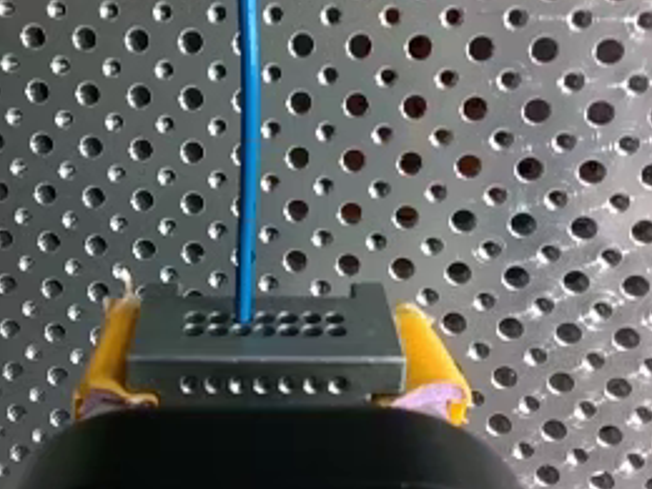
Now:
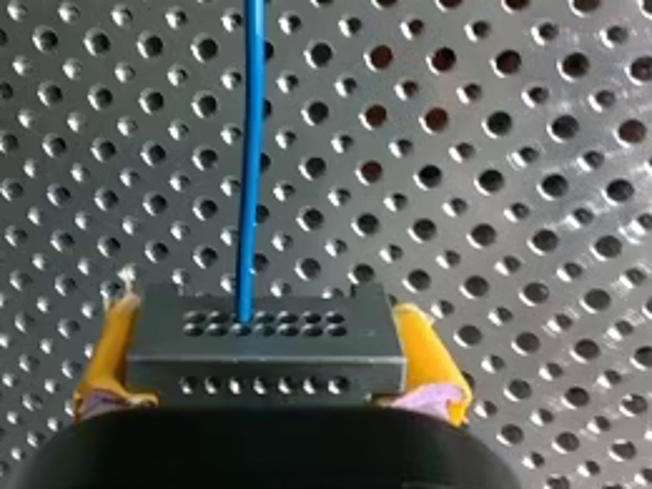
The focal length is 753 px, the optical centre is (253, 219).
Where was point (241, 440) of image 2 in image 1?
on the gripper
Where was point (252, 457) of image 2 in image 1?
on the gripper
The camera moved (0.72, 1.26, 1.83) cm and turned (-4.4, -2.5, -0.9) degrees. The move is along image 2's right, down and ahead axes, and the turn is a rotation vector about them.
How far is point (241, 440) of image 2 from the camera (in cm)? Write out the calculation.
Match in image 1: it moves with the camera, so can't triangulate
Depth ≈ 7.9 cm
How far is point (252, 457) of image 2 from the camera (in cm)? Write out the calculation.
Match in image 1: it moves with the camera, so can't triangulate
Depth ≈ 7.7 cm
